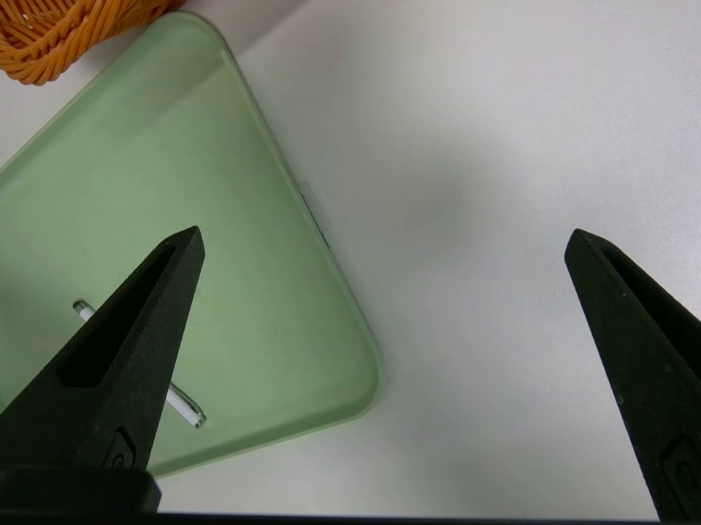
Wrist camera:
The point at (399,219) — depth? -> Roughly 26.6 centimeters.
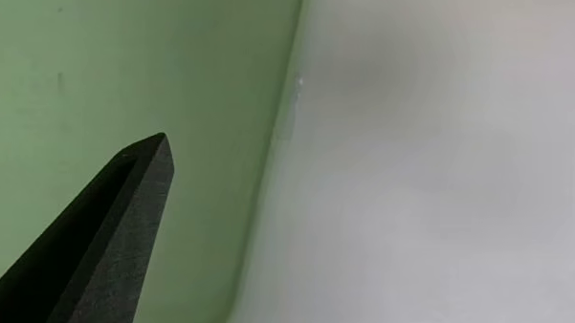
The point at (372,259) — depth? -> Roughly 29.0 centimeters.
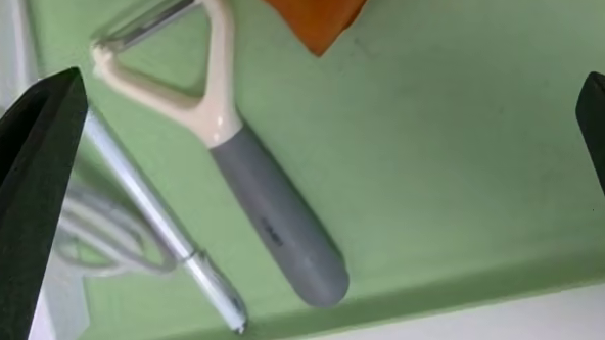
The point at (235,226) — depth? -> Roughly 29.6 centimeters.
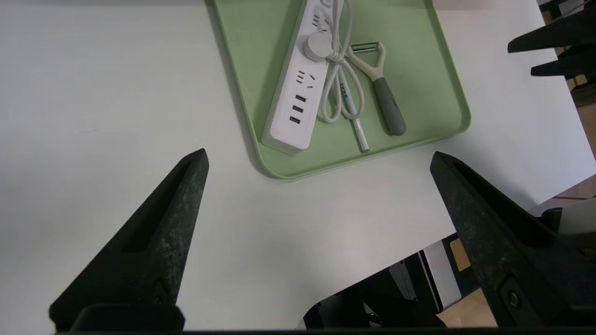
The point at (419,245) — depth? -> Roughly 41.2 centimeters.
